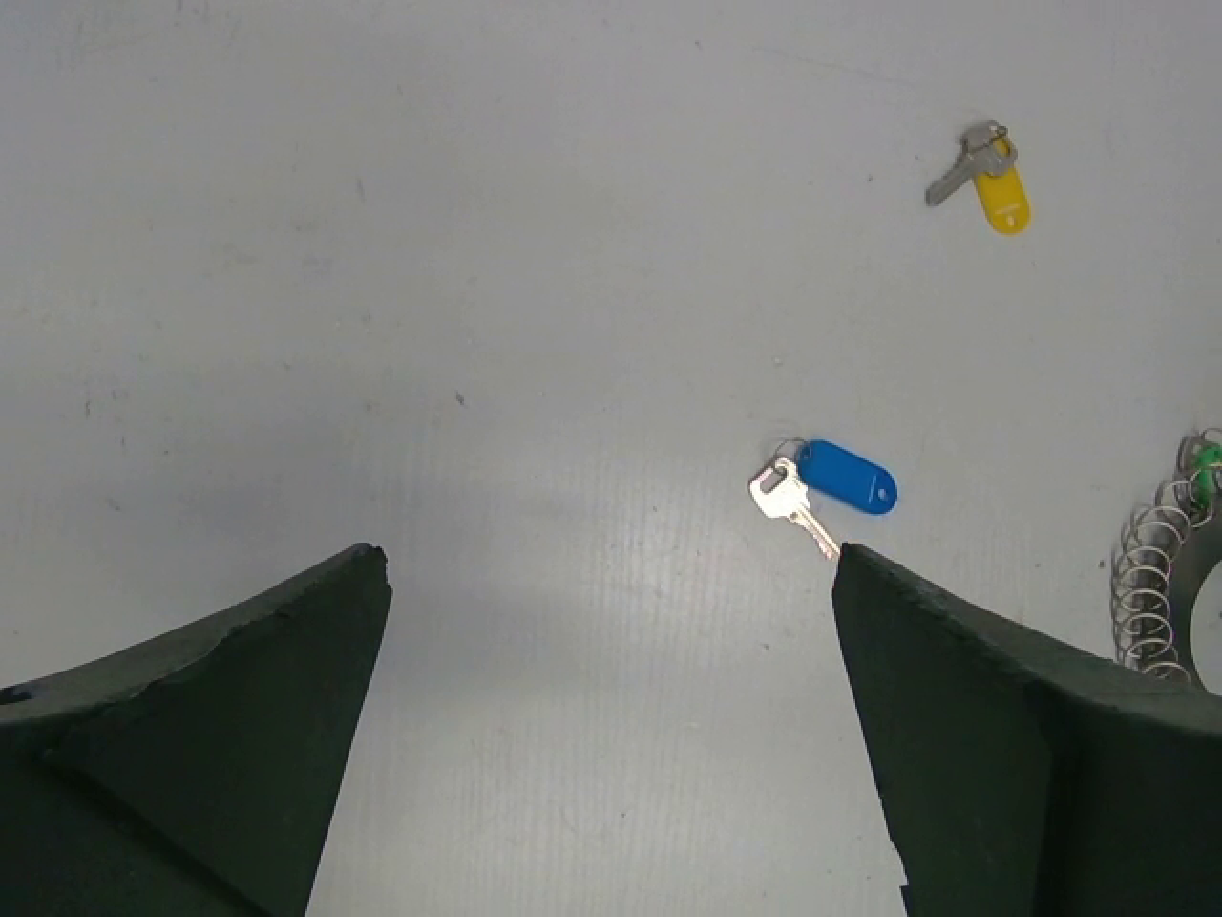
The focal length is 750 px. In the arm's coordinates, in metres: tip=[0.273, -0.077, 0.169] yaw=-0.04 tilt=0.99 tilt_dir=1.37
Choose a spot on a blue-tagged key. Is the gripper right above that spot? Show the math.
Blue-tagged key: pixel (829, 469)
Spot straight below the gripper: (527, 546)
Offset right in the image ≈ 0.127 m
Offset up in the image ≈ 0.033 m
Image right, in the arm's axes = (cos(yaw), sin(yaw)) = (cos(-0.04), sin(-0.04)) = (0.999, -0.040)
Image up, in the arm's axes = (-sin(yaw), cos(yaw)) = (0.040, 0.999)
Move = offset right · image right + offset up · image up = 0.127 · (0.999, -0.040) + 0.033 · (0.040, 0.999) = (0.128, 0.028) m
Goal = tip + move = (0.273, -0.077) + (0.128, 0.028) = (0.401, -0.049) m
Distance to move = √(0.128² + 0.028²) = 0.131 m
Lined up (within 0.02 m)? 0.131 ≥ 0.02, so no
